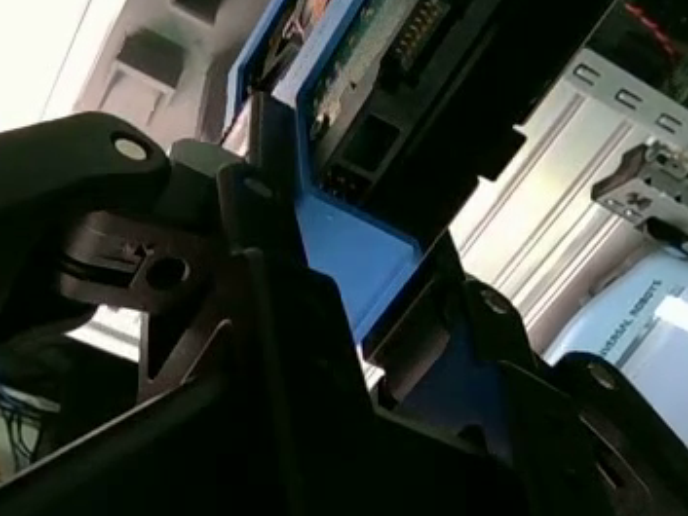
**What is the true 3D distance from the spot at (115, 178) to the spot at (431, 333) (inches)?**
Around 2.3in.

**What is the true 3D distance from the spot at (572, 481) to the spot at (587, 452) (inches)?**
Around 0.3in.

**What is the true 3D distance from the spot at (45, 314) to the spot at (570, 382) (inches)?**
Around 3.1in.

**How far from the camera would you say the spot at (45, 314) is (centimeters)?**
It's 10.0cm away.

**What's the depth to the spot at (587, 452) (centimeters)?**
About 9.8cm from the camera.

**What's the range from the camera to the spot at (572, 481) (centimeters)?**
Its depth is about 9.1cm.

